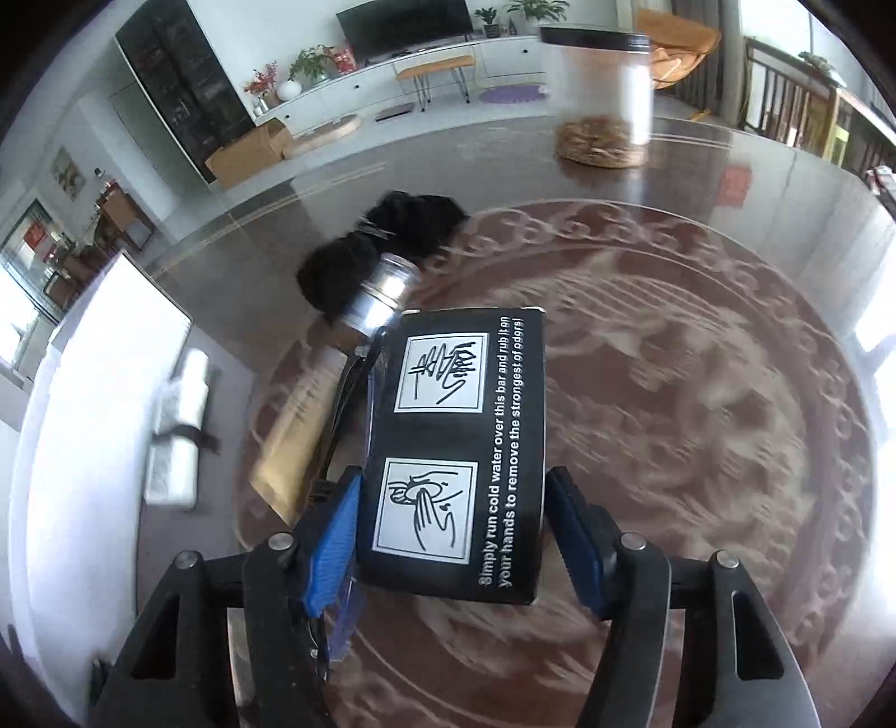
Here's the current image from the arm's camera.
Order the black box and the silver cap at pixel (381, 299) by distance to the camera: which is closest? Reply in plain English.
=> The black box, by the look of it.
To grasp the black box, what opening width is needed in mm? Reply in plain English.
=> About 53mm across.
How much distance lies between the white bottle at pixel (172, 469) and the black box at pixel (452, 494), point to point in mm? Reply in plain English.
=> The distance is about 173mm.
